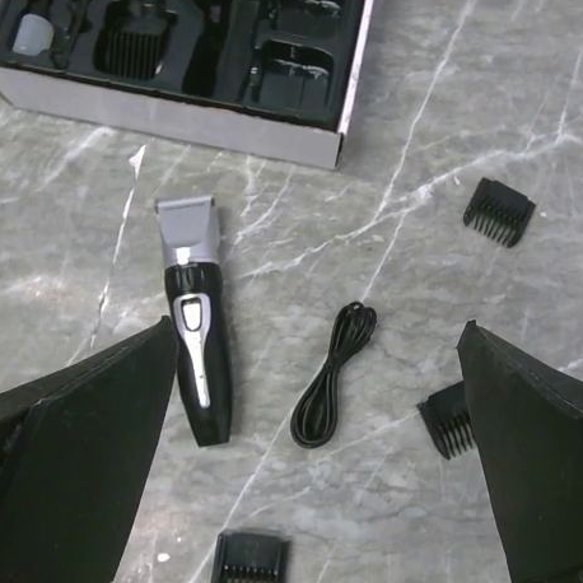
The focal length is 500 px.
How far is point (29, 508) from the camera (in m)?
0.08
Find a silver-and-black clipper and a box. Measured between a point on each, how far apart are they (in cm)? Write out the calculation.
Silver-and-black clipper: at (189, 220), depth ≈ 36.1 cm
Box: at (276, 99), depth ≈ 36.8 cm
Gap across the image ≈ 10.9 cm
Depth gap = 36.8 - 36.1 = 0.7 cm
Distance = √(gap across the image² + depth gap²) = √(10.9² + 0.7²) = 10.9 cm
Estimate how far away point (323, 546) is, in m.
0.35
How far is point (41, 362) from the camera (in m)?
0.36
